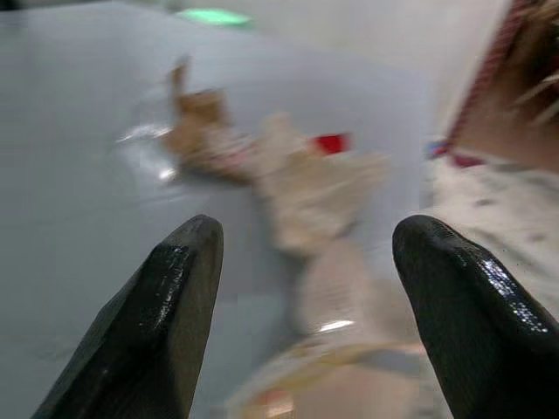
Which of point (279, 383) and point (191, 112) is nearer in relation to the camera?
point (279, 383)

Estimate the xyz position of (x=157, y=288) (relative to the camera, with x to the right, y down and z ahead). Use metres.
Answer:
(-0.022, 0.015, 0.064)

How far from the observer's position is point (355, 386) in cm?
17.8

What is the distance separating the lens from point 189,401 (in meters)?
0.071

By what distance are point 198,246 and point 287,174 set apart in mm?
207

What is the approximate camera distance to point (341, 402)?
17.1 cm

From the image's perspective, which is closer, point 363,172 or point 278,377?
point 278,377

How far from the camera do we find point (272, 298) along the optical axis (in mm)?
215

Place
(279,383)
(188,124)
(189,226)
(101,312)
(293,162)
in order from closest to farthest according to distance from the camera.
(101,312)
(189,226)
(279,383)
(293,162)
(188,124)

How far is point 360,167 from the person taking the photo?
0.327 meters

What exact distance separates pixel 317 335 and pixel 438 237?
13.5cm

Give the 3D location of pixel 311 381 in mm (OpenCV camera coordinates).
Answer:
(17, 88, 177)

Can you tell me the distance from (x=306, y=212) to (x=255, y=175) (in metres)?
0.063

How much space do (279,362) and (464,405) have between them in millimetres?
127

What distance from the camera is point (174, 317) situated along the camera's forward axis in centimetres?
6.2

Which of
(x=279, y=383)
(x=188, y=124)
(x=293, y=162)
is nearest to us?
(x=279, y=383)

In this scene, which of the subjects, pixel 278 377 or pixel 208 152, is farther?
pixel 208 152

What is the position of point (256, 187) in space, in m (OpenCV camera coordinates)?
(-0.018, -0.016, 0.309)

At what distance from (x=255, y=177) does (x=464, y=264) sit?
0.244 metres

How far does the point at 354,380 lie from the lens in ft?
0.593

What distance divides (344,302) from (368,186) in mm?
141

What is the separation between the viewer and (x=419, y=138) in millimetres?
442

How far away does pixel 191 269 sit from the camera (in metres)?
0.070
